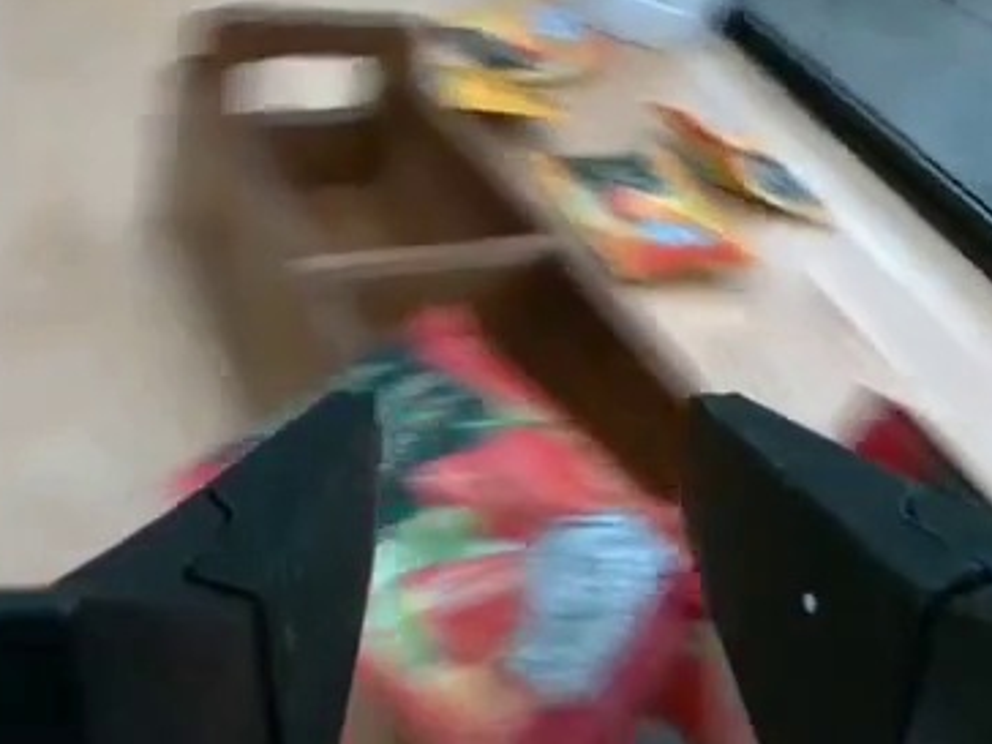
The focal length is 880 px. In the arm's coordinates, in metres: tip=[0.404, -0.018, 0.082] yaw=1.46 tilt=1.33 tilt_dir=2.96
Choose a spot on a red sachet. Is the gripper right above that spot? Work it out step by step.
Red sachet: pixel (519, 516)
Going straight down, the gripper lands at: (439, 595)
Gap right in the image ≈ 0.012 m
Gap up in the image ≈ 0.012 m
Image right, in the arm's axes = (cos(yaw), sin(yaw)) = (cos(1.46), sin(1.46)) = (0.111, 0.994)
Image up, in the arm's axes = (-sin(yaw), cos(yaw)) = (-0.994, 0.111)
Move = gap right × image right + gap up × image up = 0.012 × (0.111, 0.994) + 0.012 × (-0.994, 0.111) = (-0.011, 0.013) m
New position = tip + move = (0.404, -0.018) + (-0.011, 0.013) = (0.393, -0.005) m
Length of the move = √((-0.011)² + 0.013²) = 0.017 m
Lined up (within 0.02 m)? 0.017 < 0.02, so yes
